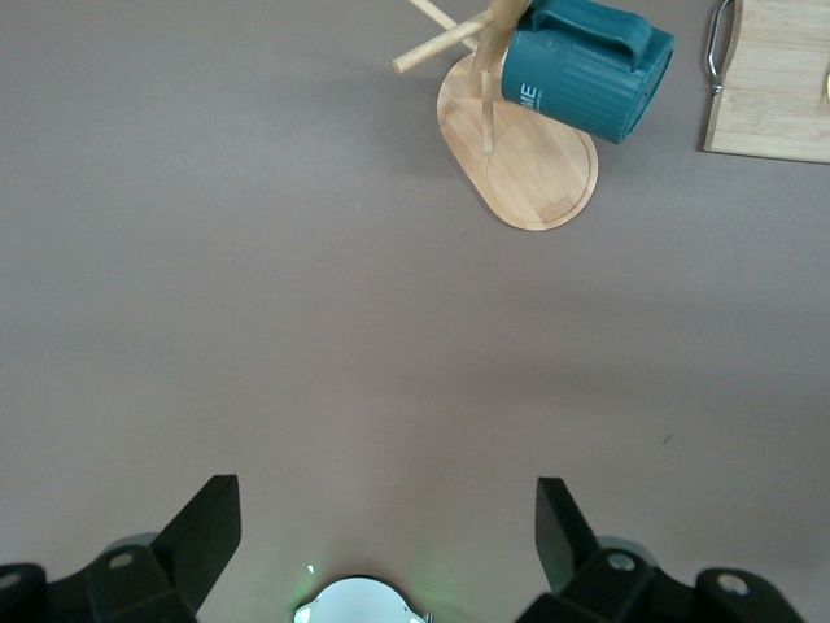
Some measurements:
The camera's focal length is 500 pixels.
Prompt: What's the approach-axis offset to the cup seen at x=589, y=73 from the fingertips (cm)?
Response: 19.0cm from the fingertips.

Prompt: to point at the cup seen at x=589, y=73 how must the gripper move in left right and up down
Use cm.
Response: Move the gripper 12.4cm to the right and 21.0cm up.

